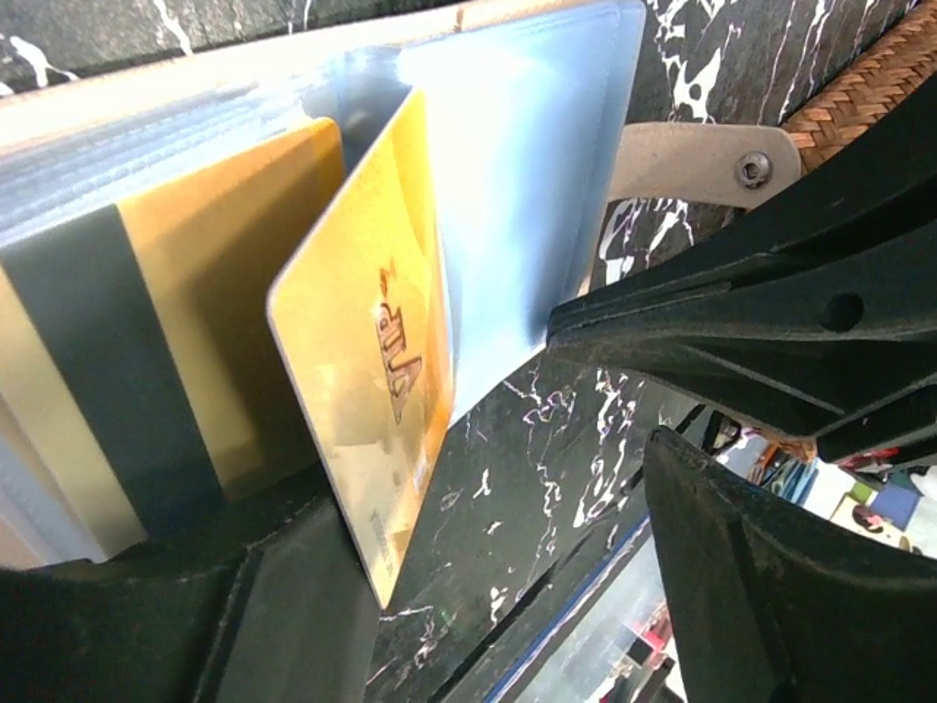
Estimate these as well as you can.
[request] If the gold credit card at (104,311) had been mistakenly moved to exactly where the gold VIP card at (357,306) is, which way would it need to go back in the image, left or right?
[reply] Left
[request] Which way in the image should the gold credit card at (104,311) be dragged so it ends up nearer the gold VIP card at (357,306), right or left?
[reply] Right
